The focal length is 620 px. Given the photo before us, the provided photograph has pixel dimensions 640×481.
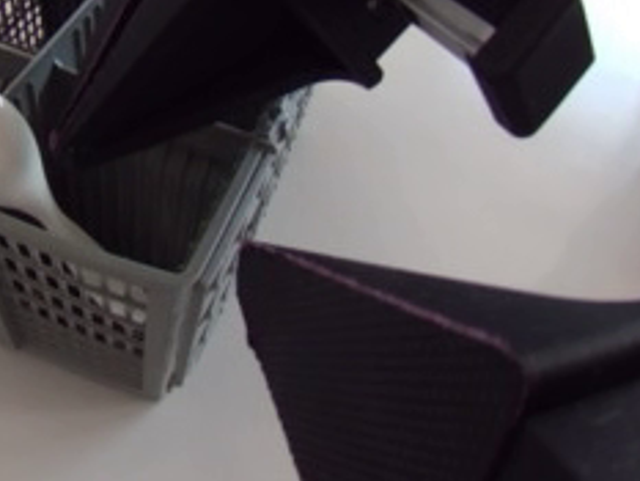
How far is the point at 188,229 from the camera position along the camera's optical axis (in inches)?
8.64

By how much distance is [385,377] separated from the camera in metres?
0.076

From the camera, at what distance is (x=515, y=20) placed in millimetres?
91

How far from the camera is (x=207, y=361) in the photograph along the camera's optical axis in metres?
0.259

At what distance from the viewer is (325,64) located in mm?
143

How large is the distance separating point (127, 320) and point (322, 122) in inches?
7.79

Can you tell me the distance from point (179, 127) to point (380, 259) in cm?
17.8

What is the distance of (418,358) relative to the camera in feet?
0.231

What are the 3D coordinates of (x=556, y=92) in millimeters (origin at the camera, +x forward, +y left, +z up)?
(99, -41, 21)

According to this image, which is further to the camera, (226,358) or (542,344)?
(226,358)

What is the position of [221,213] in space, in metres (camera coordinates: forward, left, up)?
(0.168, 0.027, 0.008)

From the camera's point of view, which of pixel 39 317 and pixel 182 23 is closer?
pixel 182 23

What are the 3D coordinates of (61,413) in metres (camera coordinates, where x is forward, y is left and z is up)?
(0.231, 0.097, -0.073)

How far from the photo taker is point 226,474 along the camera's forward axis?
0.777ft

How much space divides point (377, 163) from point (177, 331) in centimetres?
18.4

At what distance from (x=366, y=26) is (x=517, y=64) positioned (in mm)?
45

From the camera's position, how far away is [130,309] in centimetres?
16.7

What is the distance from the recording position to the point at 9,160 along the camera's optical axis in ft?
0.493

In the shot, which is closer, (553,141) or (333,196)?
(333,196)

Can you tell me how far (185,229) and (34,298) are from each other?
0.060m

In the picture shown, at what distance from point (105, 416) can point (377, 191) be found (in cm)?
17.3

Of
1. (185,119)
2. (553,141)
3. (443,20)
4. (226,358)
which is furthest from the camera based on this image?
(553,141)

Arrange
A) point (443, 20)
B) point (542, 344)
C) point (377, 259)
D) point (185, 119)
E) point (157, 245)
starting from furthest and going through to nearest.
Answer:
point (377, 259) > point (157, 245) > point (185, 119) > point (443, 20) > point (542, 344)
